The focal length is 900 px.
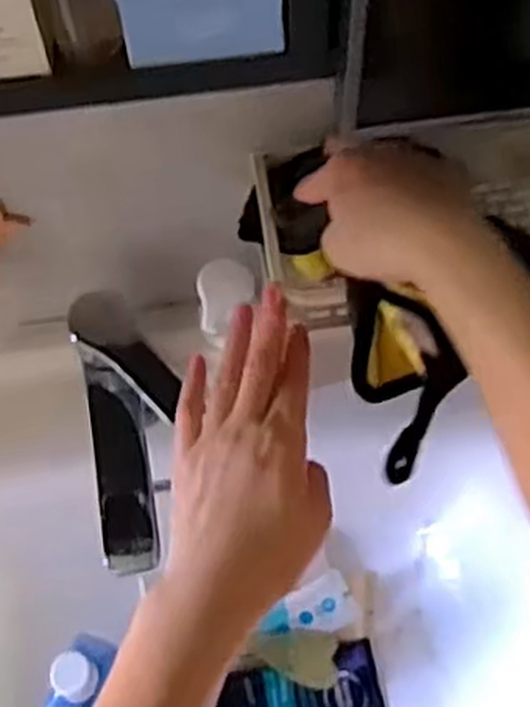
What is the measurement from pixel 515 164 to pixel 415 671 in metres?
0.402

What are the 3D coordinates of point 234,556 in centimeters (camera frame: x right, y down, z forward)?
(-1.5, 9.0, 43.3)

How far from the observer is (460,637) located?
747 mm

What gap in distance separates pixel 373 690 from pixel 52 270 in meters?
0.408

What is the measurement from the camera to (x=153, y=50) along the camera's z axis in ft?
1.079

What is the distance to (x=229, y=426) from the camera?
0.491 meters

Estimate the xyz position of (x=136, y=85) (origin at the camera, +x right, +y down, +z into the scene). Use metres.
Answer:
(-0.053, -0.111, 0.359)

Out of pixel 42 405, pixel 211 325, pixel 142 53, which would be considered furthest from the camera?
pixel 42 405

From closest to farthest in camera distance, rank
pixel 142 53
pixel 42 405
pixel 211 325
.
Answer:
pixel 142 53
pixel 211 325
pixel 42 405

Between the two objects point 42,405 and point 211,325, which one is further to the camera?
point 42,405

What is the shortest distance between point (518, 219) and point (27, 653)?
0.546 meters

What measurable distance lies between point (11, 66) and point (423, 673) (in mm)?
589

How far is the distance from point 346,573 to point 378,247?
400 millimetres

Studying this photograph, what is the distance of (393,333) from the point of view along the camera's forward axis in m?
0.502

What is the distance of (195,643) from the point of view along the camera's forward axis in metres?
0.413

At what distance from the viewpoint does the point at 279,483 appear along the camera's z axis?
0.458 m

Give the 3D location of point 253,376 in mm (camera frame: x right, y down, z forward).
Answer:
(-8, 10, 503)

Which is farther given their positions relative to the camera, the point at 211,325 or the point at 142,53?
the point at 211,325

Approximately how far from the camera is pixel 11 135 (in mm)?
641

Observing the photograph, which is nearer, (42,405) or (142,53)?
(142,53)

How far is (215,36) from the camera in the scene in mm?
324

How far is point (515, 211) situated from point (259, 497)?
0.269 m

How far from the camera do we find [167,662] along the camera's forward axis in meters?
0.404
